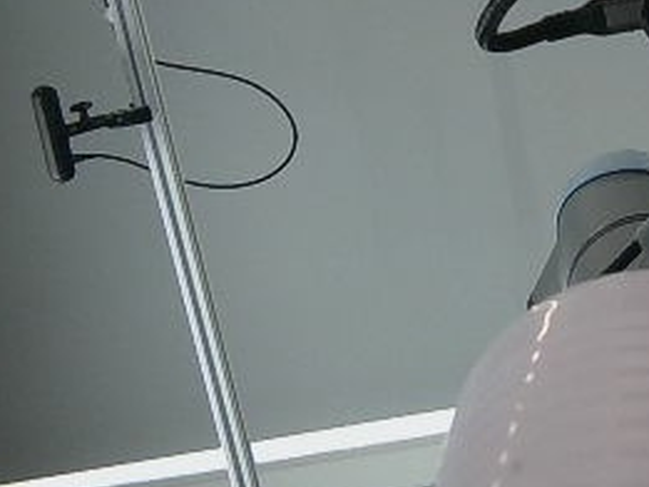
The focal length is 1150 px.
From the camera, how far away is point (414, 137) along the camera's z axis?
228.9 centimetres

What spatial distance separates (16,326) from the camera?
2580 millimetres

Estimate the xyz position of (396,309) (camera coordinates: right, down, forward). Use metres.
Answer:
(0.151, 0.138, 2.409)

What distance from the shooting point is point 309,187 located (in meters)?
2.374

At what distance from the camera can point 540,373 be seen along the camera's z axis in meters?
0.168

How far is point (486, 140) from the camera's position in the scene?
2254 millimetres

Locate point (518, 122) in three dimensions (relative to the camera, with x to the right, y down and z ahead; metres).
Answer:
(0.379, -0.237, 2.228)

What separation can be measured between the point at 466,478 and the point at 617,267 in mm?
304

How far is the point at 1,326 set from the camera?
8.492 ft

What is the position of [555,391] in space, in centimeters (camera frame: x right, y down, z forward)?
(3.3, 2.1, 16.2)

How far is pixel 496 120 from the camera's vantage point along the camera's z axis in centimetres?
223.9

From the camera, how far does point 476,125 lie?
7.382 feet

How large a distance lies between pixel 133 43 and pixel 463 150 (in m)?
0.962

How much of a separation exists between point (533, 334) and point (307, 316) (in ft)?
7.518

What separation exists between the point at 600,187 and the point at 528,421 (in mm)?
400

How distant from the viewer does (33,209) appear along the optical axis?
8.141 feet
